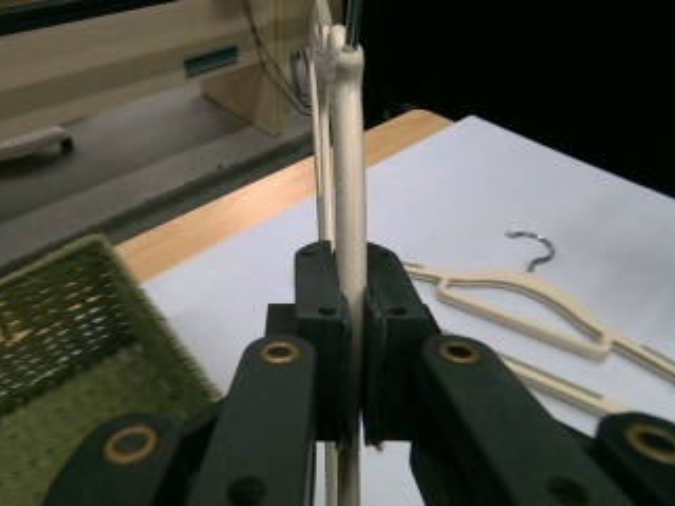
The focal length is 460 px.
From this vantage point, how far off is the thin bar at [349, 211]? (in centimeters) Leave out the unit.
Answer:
8.9
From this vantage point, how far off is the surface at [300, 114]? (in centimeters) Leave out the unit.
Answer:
200.0
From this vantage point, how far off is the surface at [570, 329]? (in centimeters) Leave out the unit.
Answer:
45.2
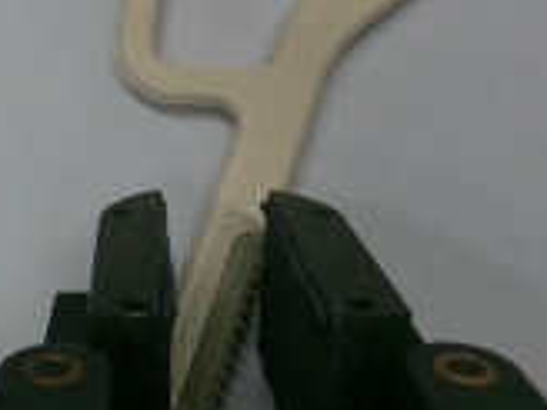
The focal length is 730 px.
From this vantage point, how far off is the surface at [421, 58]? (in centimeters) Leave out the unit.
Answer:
12.9
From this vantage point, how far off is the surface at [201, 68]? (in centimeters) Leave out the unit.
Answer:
12.3
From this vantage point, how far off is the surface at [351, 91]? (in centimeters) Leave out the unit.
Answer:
12.6
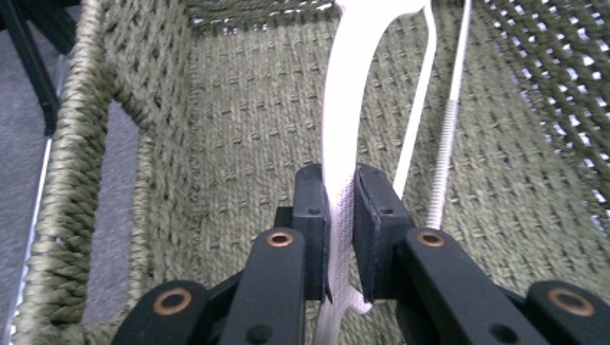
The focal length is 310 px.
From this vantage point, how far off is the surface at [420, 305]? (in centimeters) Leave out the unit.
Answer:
6.9
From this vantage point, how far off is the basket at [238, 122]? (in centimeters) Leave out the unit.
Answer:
22.6
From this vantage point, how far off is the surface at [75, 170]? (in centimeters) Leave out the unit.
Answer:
8.7
